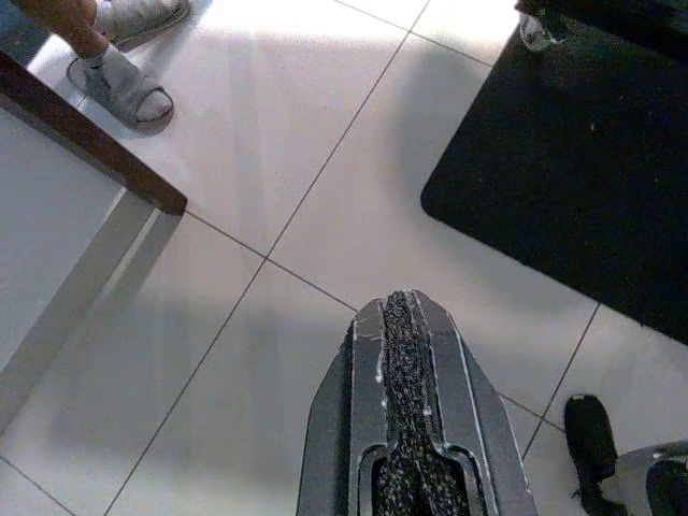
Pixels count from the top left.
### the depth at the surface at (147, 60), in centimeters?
About 99.1 centimeters

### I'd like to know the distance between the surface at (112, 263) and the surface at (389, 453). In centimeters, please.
About 94.0 centimeters

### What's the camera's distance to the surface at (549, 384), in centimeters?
About 74.2 centimeters

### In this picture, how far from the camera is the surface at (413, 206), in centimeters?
About 84.6 centimeters

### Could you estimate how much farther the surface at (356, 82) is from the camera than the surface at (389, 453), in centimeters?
About 85.9 centimeters

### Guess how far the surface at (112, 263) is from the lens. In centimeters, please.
About 87.4 centimeters

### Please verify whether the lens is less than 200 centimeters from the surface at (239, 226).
Yes

